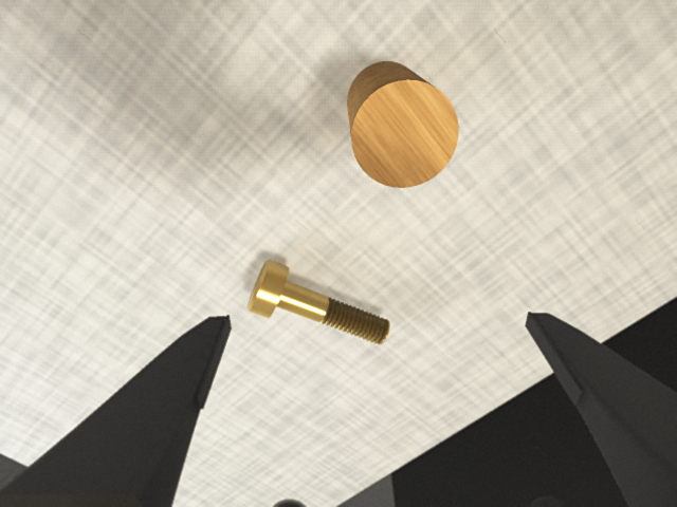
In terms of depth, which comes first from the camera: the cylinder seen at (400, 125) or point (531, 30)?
the cylinder seen at (400, 125)

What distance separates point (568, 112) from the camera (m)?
around 0.266m

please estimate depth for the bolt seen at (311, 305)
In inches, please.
around 11.7in

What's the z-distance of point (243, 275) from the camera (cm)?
around 31.9cm

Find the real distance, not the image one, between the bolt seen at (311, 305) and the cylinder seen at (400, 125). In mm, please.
around 151mm

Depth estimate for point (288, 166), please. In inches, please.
around 11.0in

